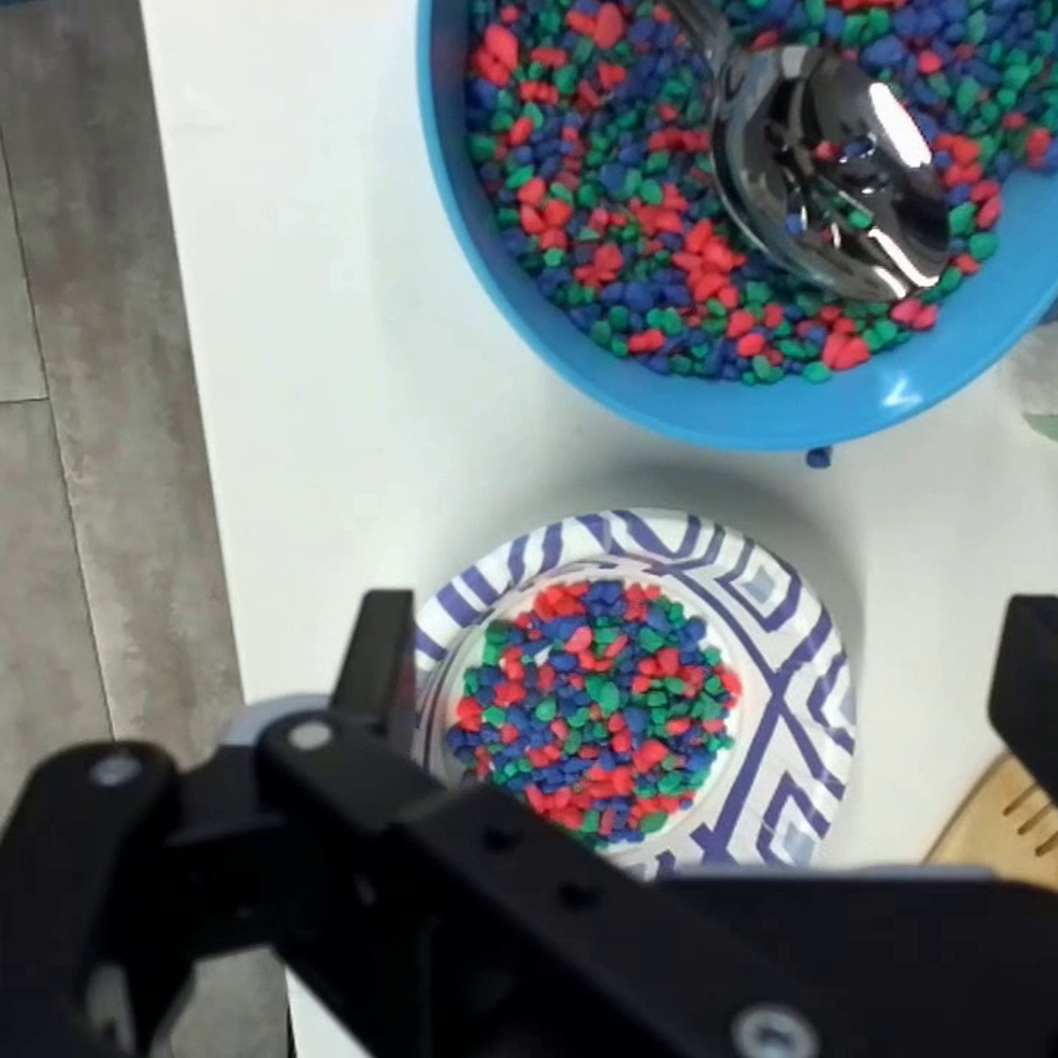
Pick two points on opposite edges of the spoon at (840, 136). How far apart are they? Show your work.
True size ≈ 5.0 cm
Endpoints: (714, 169), (912, 118)
Apparent size = √((912 − 714)² + (169 − 118)²) = 204 px
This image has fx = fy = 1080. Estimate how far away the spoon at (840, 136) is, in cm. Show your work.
Distance from the camera = focal length × true size ÷ apparent size = 1080 × 5.0 ÷ 204 = 26.5 cm
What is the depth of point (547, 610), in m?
0.332
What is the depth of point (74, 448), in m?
1.129
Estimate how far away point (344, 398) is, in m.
0.309
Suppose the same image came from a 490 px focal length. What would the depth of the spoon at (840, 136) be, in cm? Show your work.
Distance from the camera = focal length × true size ÷ apparent size = 490 × 5.0 ÷ 204 = 12.0 cm
